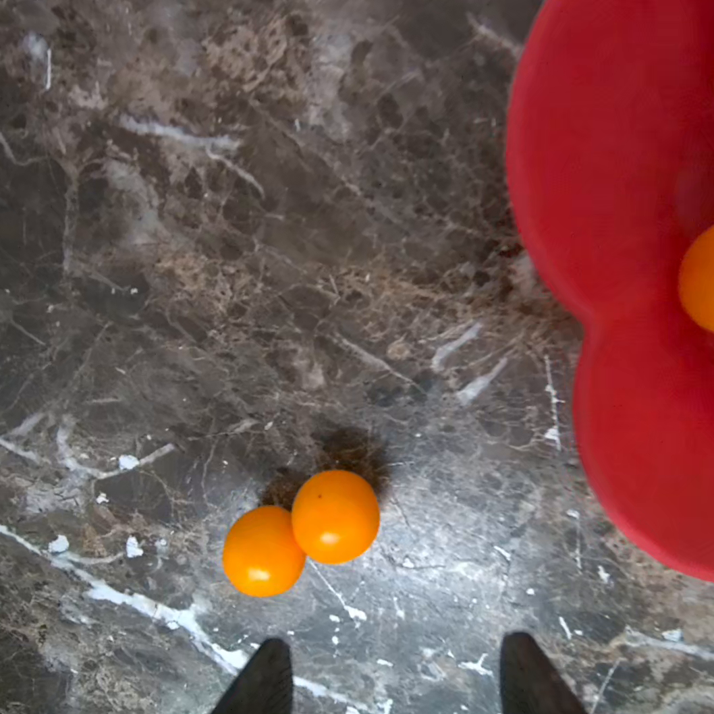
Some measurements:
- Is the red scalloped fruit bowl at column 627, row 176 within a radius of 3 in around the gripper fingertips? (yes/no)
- No.
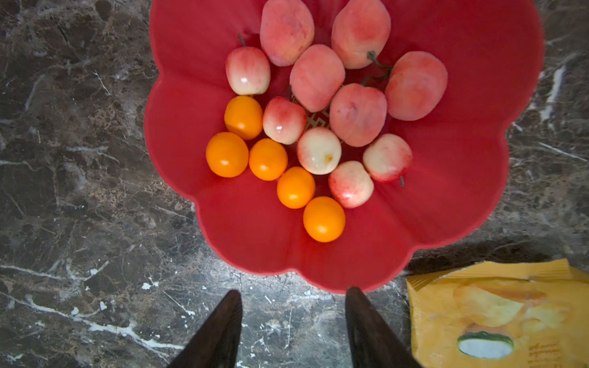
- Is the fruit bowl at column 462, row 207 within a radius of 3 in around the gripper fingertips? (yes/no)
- No.
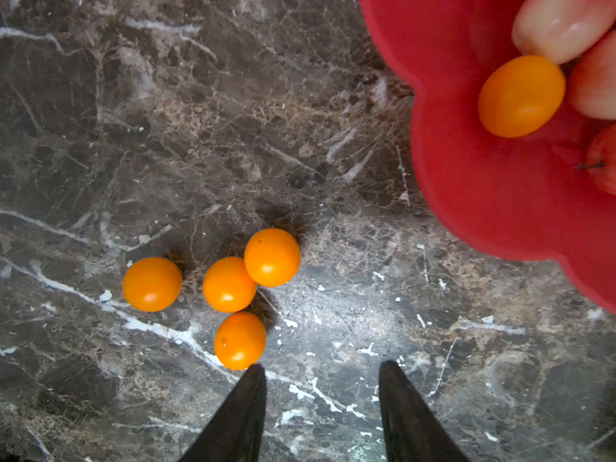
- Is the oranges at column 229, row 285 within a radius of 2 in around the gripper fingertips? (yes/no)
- No.
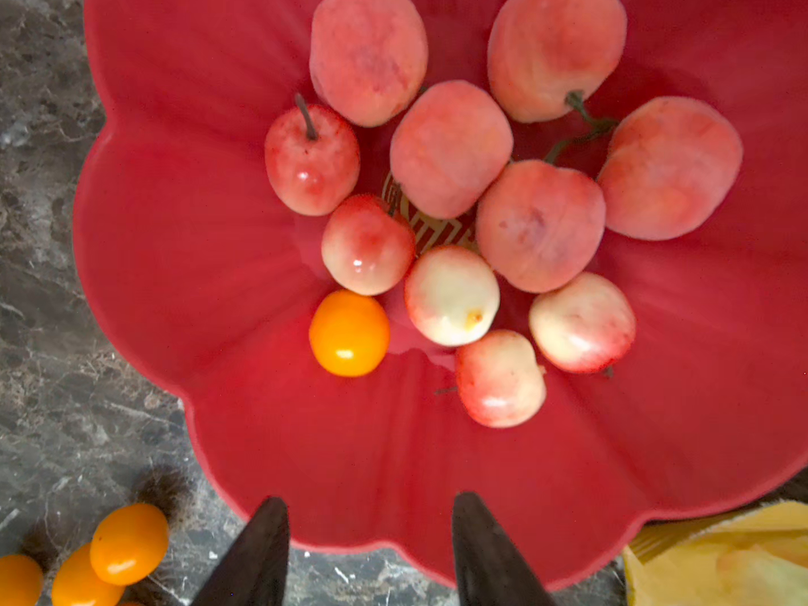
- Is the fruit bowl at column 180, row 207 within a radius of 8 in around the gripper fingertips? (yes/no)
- Yes.
